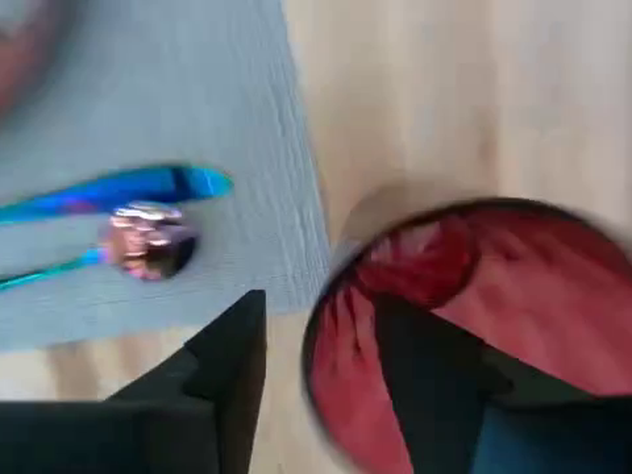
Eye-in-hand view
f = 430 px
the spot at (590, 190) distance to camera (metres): 0.221
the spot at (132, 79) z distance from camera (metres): 0.214
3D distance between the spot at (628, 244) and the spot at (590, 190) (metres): 0.035
